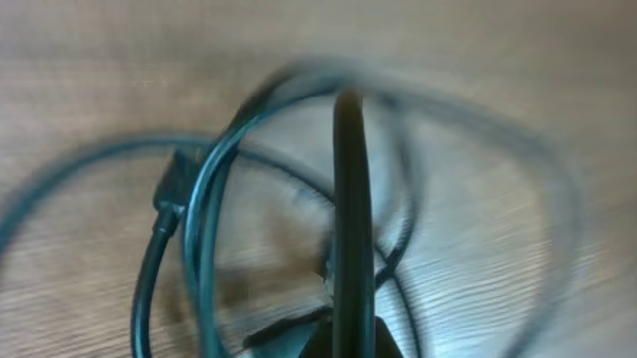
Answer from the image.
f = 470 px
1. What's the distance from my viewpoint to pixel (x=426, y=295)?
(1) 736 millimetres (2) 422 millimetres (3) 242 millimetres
(3) 242 millimetres
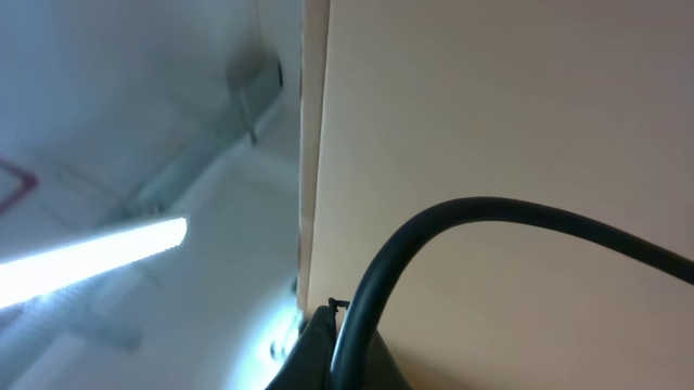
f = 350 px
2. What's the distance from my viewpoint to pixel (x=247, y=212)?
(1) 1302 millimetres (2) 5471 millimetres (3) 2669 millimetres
(3) 2669 millimetres
